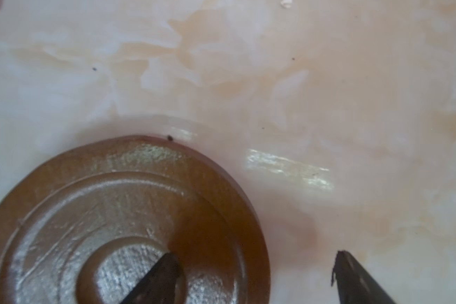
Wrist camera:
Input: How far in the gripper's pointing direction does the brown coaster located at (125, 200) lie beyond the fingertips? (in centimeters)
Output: The approach-axis offset between the TCP and the brown coaster located at (125, 200) is 1.3 centimeters.
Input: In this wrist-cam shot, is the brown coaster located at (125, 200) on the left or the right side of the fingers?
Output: The lateral correction needed for the brown coaster located at (125, 200) is to the left.
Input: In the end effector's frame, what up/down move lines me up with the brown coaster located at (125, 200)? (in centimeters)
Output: The gripper's vertical error to the brown coaster located at (125, 200), expressed in its own frame, is 2.2 centimeters up.
